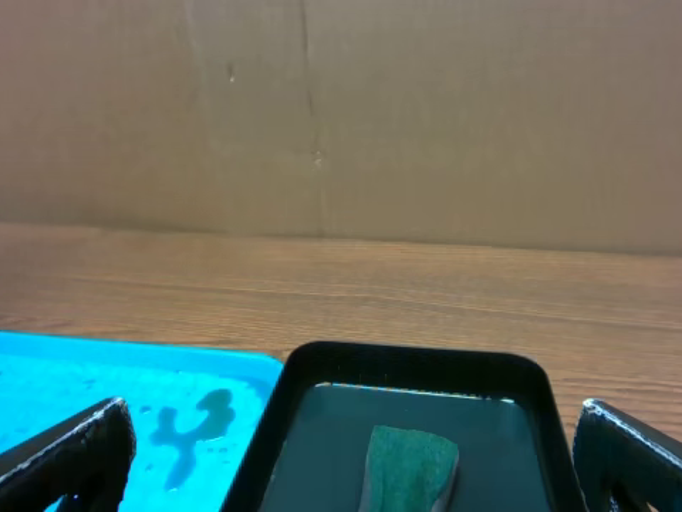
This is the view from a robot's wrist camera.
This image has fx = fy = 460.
Query: What do the fingertips have to move, sideways, up/down and forward/back, to reach the sponge, in m?
Result: Right: 0.040 m, down: 0.172 m, forward: 0.144 m
